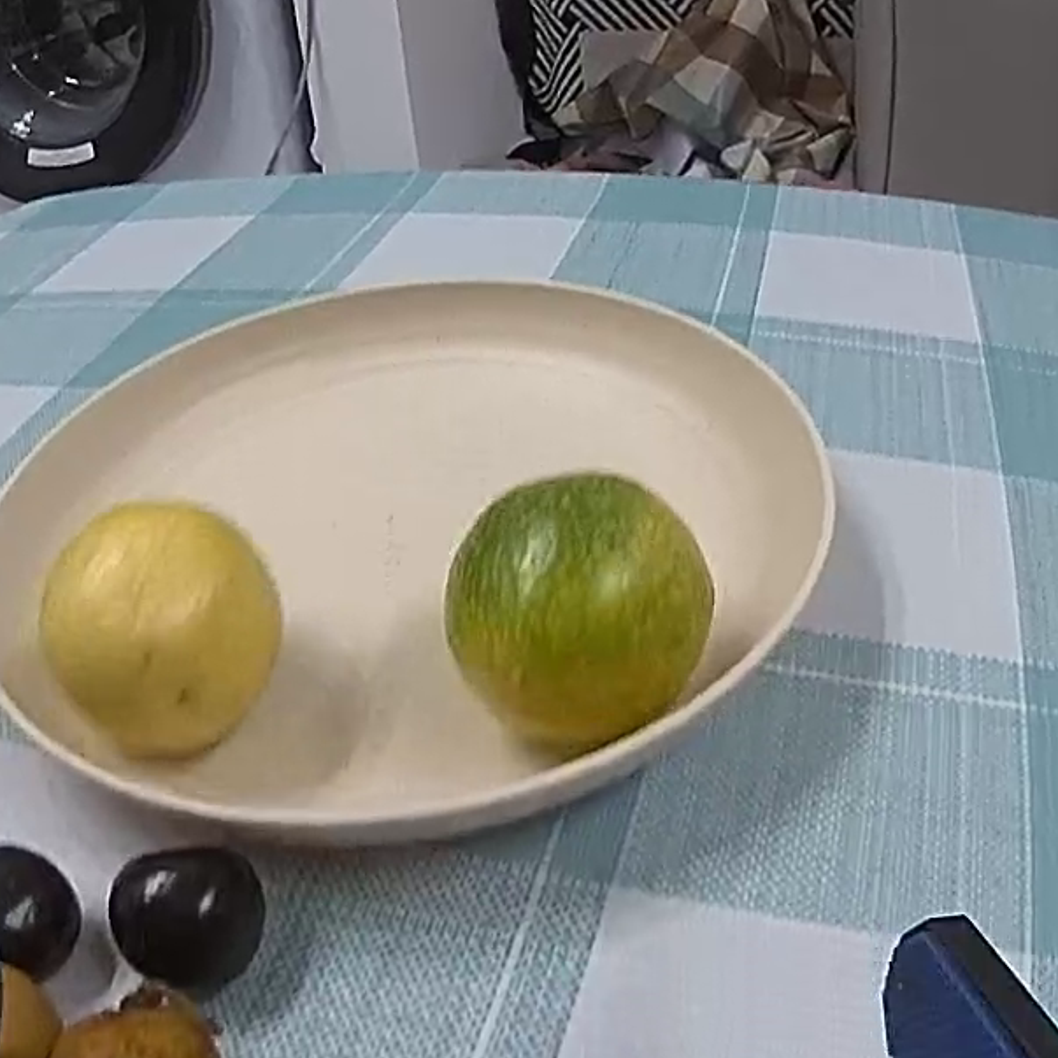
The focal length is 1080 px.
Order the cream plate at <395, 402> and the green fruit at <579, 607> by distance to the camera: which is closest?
green fruit
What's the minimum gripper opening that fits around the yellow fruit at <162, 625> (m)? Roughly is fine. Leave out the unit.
0.05
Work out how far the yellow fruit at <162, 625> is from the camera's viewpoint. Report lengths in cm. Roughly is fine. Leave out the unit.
18
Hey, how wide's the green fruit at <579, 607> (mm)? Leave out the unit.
47
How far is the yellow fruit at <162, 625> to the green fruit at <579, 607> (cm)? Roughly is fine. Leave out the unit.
7
